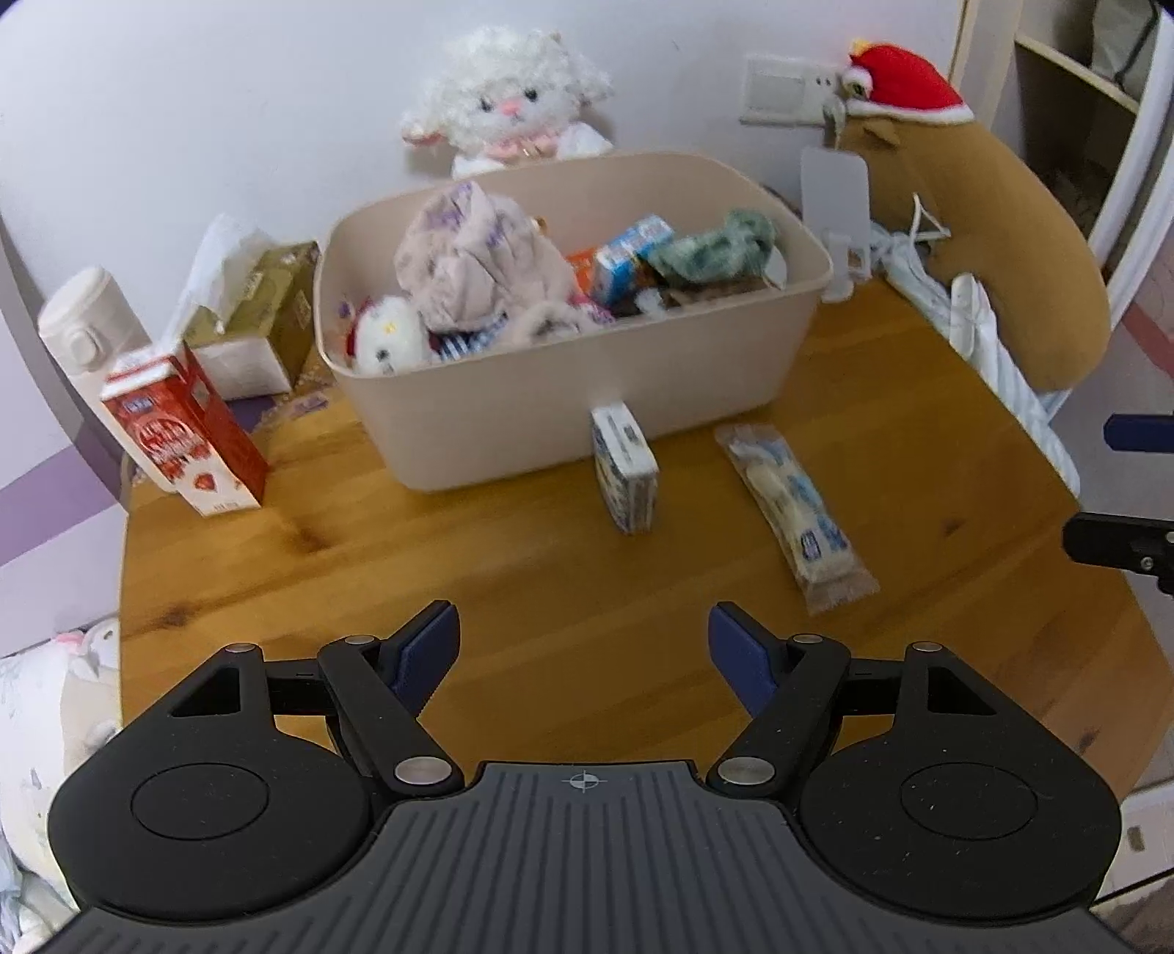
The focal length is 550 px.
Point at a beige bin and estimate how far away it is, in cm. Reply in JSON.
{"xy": [558, 412], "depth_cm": 29.9}
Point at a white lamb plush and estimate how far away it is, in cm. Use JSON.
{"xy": [514, 103], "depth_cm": 34.6}
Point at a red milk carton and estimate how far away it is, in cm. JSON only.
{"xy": [180, 434], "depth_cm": 26.8}
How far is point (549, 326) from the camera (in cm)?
31.7
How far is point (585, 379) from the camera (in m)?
0.28
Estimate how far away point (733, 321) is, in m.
0.28
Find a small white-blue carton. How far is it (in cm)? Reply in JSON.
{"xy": [624, 470], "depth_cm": 27.9}
